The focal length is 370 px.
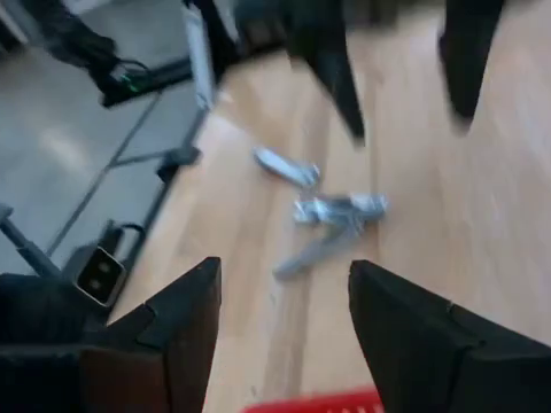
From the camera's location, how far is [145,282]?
336 millimetres

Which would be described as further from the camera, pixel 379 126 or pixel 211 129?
pixel 211 129

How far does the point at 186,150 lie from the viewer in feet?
1.511

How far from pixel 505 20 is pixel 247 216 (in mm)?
348

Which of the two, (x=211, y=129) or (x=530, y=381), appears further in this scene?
(x=211, y=129)

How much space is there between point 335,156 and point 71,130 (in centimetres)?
329.3

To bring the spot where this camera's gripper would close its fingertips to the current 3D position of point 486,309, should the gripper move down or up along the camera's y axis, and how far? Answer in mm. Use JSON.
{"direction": "down", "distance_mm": 40}

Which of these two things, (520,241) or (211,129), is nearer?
(520,241)

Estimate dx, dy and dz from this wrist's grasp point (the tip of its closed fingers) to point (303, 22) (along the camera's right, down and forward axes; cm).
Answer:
(1.3, -11.7, 9.1)

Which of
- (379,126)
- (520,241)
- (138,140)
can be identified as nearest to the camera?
(520,241)

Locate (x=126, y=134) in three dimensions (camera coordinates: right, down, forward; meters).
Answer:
(-1.049, -0.506, 2.561)

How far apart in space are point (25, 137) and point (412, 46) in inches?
154.87

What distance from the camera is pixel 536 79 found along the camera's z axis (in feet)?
1.104

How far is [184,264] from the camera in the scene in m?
0.335

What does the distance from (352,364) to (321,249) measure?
3.42 inches

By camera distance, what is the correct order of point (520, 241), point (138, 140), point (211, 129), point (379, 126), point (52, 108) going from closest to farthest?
1. point (520, 241)
2. point (379, 126)
3. point (211, 129)
4. point (138, 140)
5. point (52, 108)

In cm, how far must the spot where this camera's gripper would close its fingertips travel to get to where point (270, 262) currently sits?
19.3

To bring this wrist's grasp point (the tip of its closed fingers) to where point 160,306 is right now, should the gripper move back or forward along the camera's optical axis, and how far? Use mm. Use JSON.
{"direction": "back", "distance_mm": 38}

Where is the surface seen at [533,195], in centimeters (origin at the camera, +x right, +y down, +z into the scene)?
(17.2, -0.7, 26.2)

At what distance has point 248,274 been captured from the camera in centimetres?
30.0

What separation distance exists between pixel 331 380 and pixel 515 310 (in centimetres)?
11.0

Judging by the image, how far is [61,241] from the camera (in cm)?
193.3

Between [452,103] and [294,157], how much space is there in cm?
18.6

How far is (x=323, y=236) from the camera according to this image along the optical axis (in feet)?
0.971

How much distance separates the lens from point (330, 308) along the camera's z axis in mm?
256

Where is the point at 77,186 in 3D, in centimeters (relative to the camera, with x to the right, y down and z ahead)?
(-126.9, -12.9, 230.0)

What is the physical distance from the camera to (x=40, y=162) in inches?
111.11
